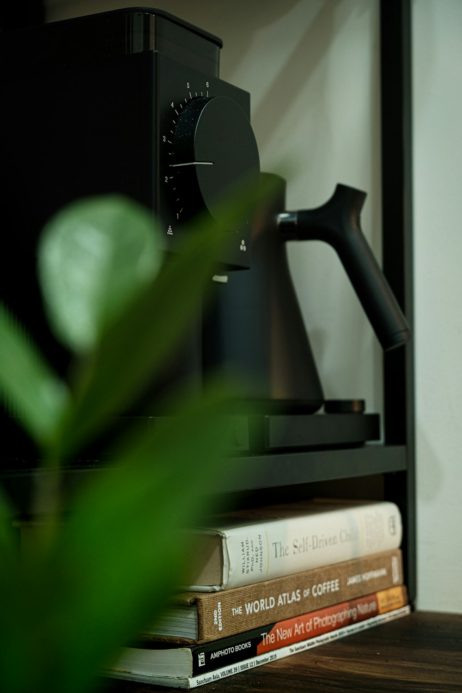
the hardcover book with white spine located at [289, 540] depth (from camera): 80.3 cm
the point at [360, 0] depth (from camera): 106.1 cm
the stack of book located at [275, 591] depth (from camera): 78.5 cm
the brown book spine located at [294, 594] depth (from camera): 80.4 cm
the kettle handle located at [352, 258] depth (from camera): 90.3 cm
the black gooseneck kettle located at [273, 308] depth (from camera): 89.3 cm
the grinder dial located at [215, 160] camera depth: 72.2 cm
